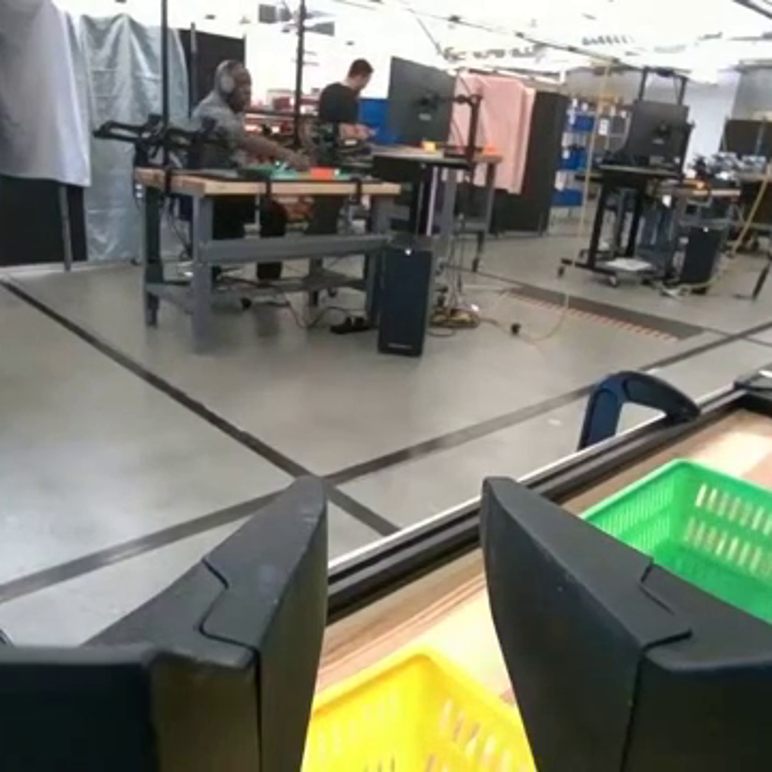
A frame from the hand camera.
how much further forward from fingertips to the yellow bin located at [410, 717]
a) 6 cm b) 11 cm c) 3 cm
b
Sideways move to line up with the green bin located at [762, 547], please.
a) left: 25 cm b) right: 25 cm
b
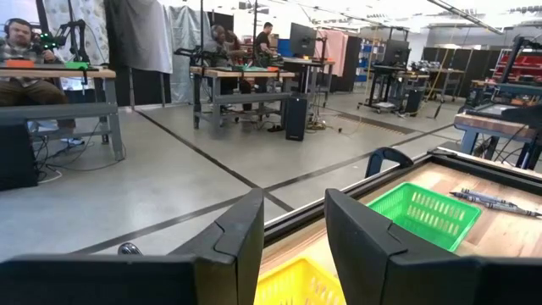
how much further forward from fingertips to the yellow bin located at [298, 283]
a) 7 cm b) 4 cm c) 3 cm d) 11 cm
d
Sideways move to line up with the green bin located at [428, 213], please.
a) right: 24 cm b) left: 24 cm
a
